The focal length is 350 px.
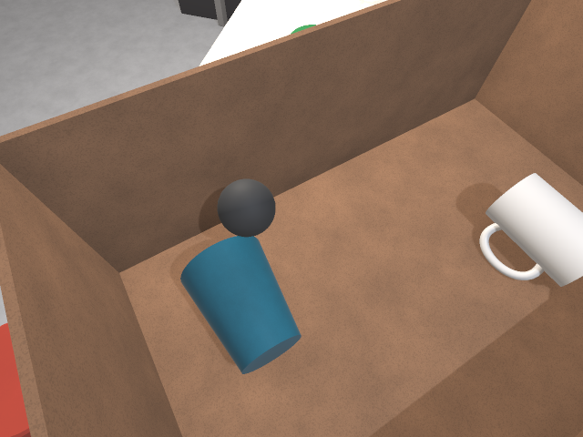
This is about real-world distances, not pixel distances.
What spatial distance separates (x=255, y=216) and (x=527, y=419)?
0.331 m

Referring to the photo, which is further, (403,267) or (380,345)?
(403,267)

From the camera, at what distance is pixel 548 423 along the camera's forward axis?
34.4 cm

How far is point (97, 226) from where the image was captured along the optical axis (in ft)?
1.113

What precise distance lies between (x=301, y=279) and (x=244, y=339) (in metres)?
0.125

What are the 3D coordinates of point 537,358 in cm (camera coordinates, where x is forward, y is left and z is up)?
(37.5, -26.1, -14.8)

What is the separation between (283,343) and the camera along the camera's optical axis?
12.55 inches

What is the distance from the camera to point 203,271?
33.1 centimetres

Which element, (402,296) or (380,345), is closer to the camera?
(380,345)

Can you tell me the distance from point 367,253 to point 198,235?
8.35 inches

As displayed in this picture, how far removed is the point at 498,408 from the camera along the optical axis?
0.351m

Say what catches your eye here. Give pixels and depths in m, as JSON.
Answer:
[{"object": "cup", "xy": [241, 301], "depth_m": 0.317}, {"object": "ball", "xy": [246, 208], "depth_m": 0.318}, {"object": "mug", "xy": [538, 230], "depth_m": 0.380}]

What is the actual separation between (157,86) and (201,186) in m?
0.131

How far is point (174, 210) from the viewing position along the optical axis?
38.3cm

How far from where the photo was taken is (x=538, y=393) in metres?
0.358

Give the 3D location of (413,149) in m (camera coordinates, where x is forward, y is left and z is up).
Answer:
(0.520, -0.179, 0.101)

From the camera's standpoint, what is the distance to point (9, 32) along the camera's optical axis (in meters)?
1.690
